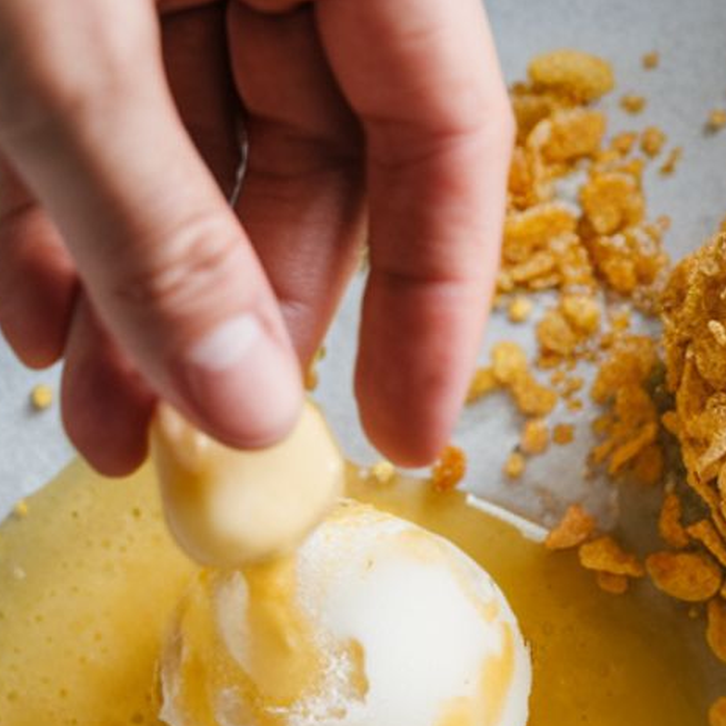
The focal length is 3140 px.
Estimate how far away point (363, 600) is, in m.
0.454
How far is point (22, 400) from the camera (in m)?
0.492
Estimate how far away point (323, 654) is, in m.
0.450
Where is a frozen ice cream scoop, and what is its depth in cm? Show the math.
Location: (352, 693)
Edges: (164, 701), (526, 683)
Apparent span = √((526 - 164)² + (701 - 683)²) = 362 px
Actual span ≈ 5.3 cm
Depth = focal length × actual span / apparent span = 3140 × 5.3 / 362 = 46.0 cm
